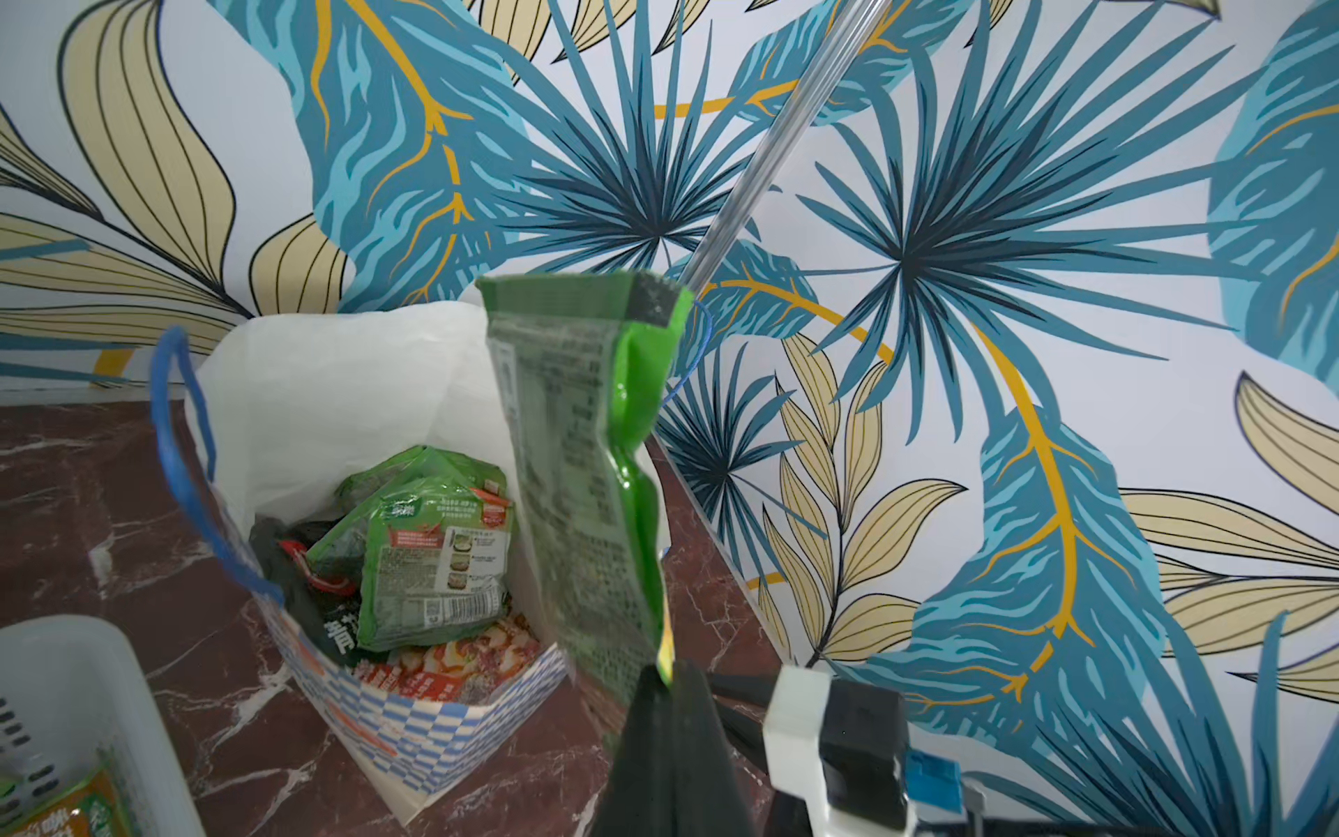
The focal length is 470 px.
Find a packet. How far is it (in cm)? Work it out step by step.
Pixel: (439, 527)
Edges: (432, 476), (435, 644)
Size in pixels = √((435 − 432)² + (644 − 476)²) = 168 px
Real size ≈ 14.8 cm
Distance from the camera = focal length × real size / size in pixels = 470 × 14.8 / 168 = 41.4 cm
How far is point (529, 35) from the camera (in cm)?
44.8
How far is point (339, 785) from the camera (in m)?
0.374
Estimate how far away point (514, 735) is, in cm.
45.6
